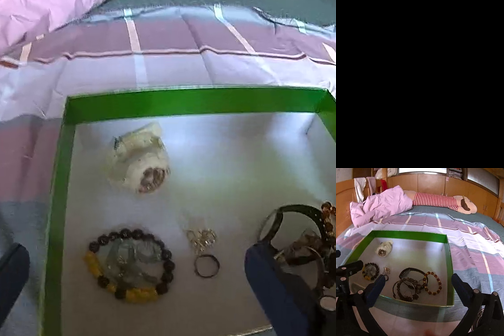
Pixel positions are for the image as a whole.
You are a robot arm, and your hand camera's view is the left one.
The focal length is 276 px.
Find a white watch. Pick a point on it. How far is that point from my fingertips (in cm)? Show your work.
Where the fingertips would meet: pixel (135, 241), depth: about 13.1 cm
White watch: pixel (138, 164), depth: about 22.8 cm
Forward = object depth - fingertip depth = 22.8 - 13.1 = 9.7 cm
Right of the fingertips: about 0.2 cm
Down from the fingertips: about -4.0 cm
Distance = sqrt(forward^2 + right^2 + down^2) = sqrt(9.7^2 + 0.2^2 + (-4.0)^2) = 10.5 cm
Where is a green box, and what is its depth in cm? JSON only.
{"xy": [194, 100], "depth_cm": 25.1}
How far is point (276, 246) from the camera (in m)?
0.216
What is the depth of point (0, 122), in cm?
33.5
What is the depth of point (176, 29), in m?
0.479
